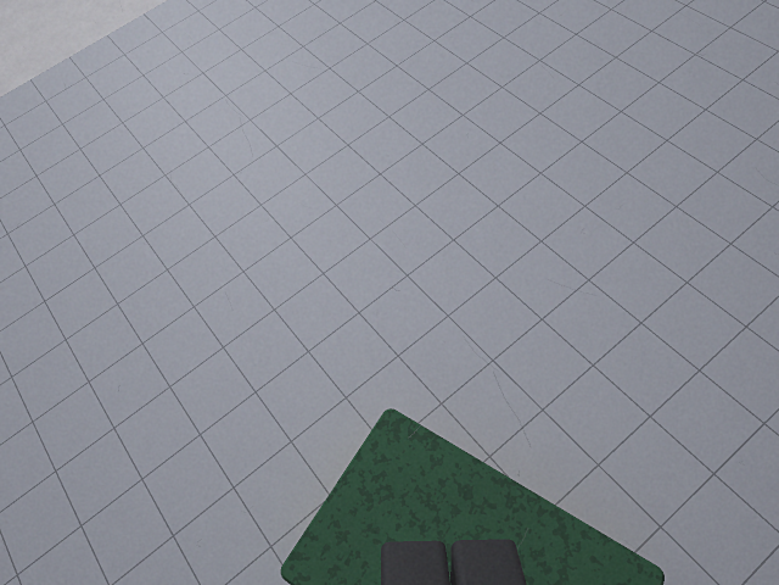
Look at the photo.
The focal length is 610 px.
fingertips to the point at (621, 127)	Right: 11.7 cm, up: 5.7 cm and forward: 24.9 cm.
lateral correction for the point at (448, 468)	Right.
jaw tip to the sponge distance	10.8 cm.
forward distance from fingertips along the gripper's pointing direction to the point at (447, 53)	31.6 cm.
